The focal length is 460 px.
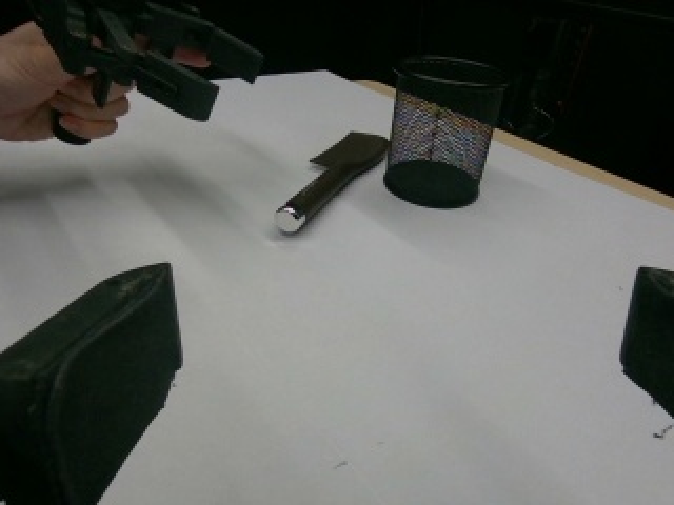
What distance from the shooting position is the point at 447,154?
341 mm

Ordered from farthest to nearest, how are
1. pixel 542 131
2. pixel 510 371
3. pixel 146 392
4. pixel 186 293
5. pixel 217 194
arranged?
1. pixel 542 131
2. pixel 217 194
3. pixel 186 293
4. pixel 510 371
5. pixel 146 392

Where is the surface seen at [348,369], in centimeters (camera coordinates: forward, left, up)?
(22.2, -0.6, -5.7)

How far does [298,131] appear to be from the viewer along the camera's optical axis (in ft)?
1.597

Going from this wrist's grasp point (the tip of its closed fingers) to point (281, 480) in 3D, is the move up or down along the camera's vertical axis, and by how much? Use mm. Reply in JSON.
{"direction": "down", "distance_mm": 80}

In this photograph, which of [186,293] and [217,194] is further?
[217,194]

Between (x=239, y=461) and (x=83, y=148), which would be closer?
(x=239, y=461)

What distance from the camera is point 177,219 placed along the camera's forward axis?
1.073ft

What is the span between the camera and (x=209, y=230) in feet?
1.042

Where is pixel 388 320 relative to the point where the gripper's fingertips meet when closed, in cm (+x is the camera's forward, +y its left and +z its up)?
(13.9, -1.4, -3.1)

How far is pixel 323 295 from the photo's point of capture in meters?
0.267

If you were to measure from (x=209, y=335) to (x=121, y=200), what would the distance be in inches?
6.39

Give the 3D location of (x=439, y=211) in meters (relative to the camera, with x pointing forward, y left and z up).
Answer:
(0.360, -0.081, 0.033)

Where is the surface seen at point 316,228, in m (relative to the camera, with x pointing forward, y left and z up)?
(0.327, 0.014, 0.017)

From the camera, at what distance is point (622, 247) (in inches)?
12.97

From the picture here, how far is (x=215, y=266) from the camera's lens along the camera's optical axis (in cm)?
28.5

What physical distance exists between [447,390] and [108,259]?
21.1 centimetres

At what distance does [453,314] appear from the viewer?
0.258 meters

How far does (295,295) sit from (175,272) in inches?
2.93

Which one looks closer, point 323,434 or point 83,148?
point 323,434

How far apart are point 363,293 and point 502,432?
0.109m

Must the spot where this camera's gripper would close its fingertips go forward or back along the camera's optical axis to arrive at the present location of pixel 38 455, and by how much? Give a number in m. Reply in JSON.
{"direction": "back", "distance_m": 0.058}

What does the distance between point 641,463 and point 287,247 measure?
0.221m

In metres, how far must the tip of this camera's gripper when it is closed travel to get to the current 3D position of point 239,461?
0.115

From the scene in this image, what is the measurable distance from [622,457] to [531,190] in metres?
0.264

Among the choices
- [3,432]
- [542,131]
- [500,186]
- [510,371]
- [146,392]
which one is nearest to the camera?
[3,432]

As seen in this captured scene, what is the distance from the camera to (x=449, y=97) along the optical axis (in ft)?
1.043
